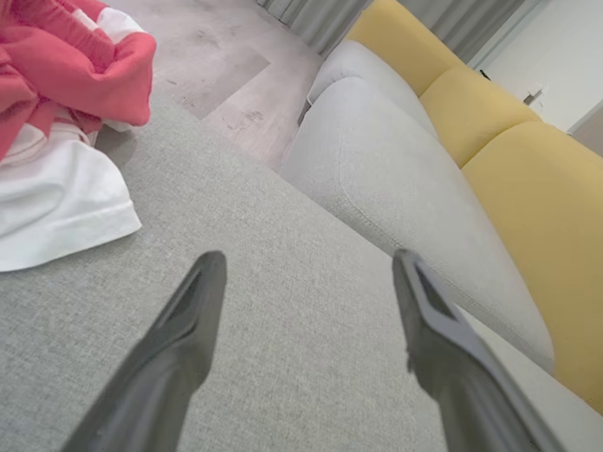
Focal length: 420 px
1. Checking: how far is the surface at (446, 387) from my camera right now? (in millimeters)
About 75 millimeters.
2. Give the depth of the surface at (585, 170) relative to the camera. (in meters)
About 1.12 meters.
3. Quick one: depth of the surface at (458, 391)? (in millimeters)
About 70 millimeters.
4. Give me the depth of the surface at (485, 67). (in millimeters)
About 3058 millimeters.
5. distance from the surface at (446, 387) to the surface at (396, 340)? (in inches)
About 10 inches.
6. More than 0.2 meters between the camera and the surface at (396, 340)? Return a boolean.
True
